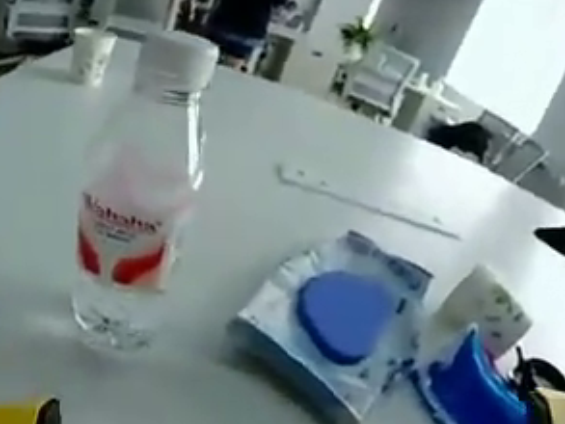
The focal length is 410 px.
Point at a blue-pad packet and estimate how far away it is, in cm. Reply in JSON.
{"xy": [332, 320], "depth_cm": 30.2}
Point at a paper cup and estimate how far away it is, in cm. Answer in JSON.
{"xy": [93, 43], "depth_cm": 52.3}
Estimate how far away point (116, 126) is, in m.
0.16
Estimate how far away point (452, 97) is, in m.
3.71
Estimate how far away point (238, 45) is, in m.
2.43
